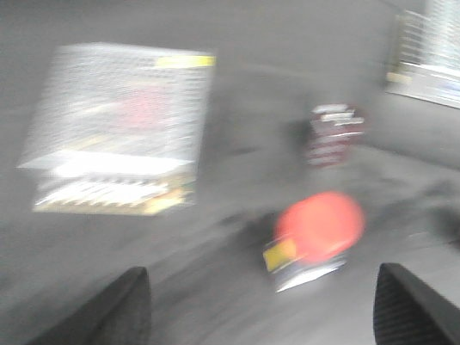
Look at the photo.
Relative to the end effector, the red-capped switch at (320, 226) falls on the right.
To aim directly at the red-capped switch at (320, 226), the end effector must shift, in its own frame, down.
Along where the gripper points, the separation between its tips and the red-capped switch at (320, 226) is 12.0 centimetres.
